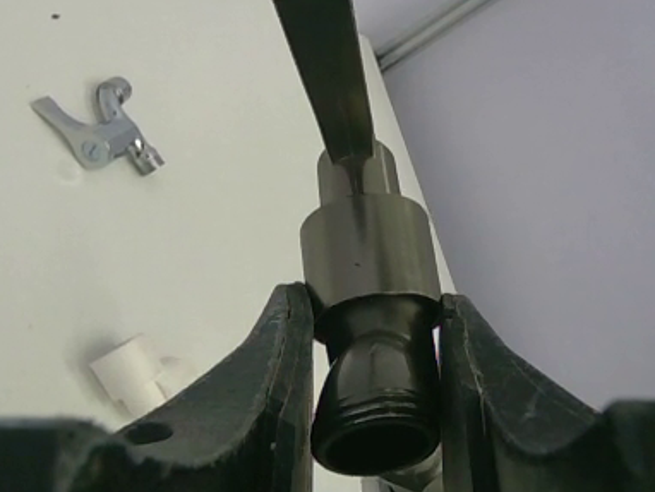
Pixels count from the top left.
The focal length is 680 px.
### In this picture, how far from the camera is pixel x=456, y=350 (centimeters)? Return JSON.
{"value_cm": 11}

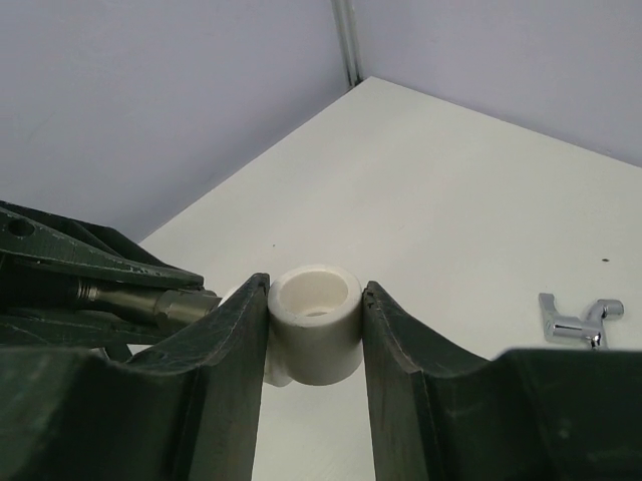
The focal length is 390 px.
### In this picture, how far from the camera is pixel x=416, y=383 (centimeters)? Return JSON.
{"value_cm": 6}

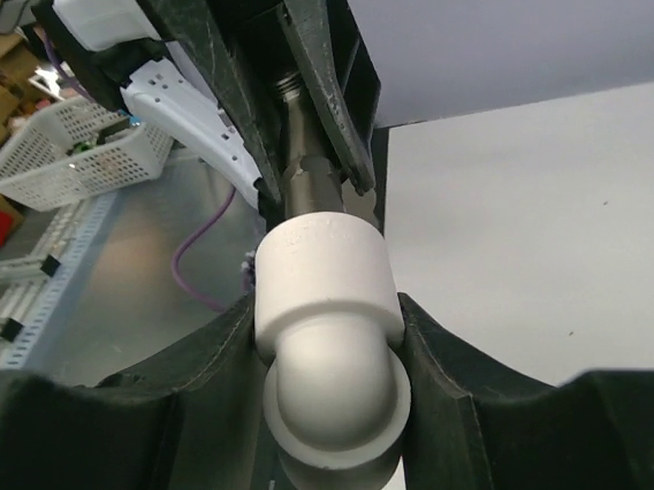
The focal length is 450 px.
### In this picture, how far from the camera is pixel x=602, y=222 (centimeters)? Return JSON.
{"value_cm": 48}

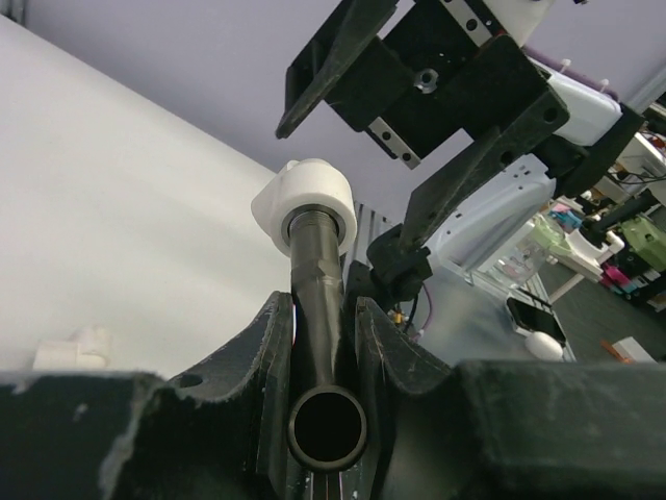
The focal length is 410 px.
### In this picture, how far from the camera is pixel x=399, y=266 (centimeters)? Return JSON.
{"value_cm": 54}

